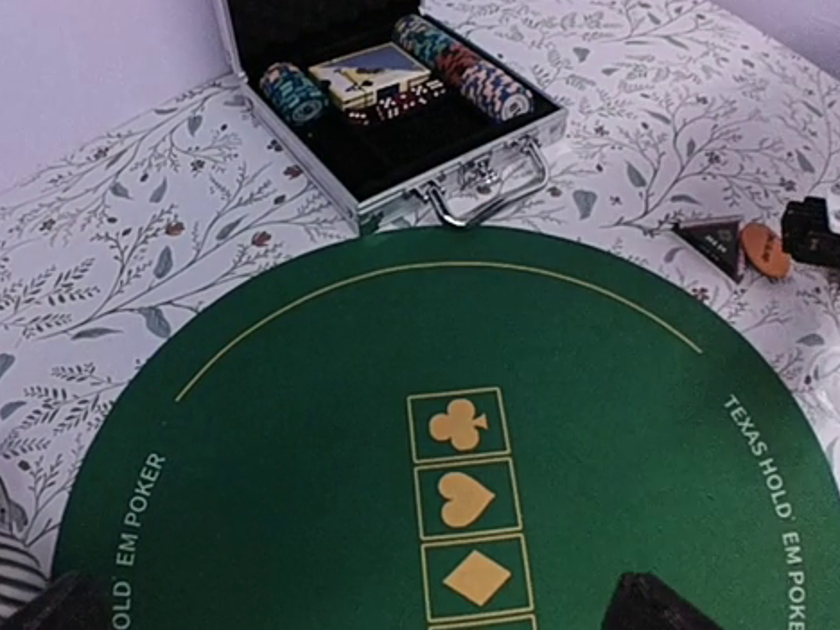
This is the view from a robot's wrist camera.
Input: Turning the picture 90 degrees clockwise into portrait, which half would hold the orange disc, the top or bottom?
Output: Bottom
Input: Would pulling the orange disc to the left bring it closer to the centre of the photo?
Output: Yes
